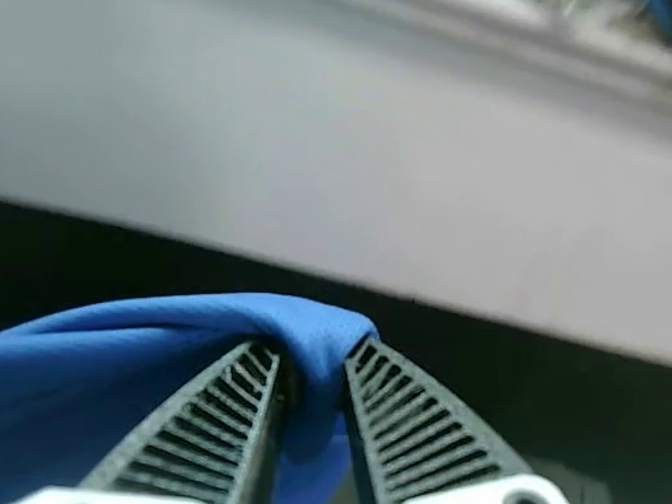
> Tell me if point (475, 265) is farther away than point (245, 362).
Yes.
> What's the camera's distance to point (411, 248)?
About 19.9 in.
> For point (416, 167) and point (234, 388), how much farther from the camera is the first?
About 13.4 in.
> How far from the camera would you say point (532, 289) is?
About 20.7 in.
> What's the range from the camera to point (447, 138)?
About 16.9 in.
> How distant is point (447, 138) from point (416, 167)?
About 1.3 in.
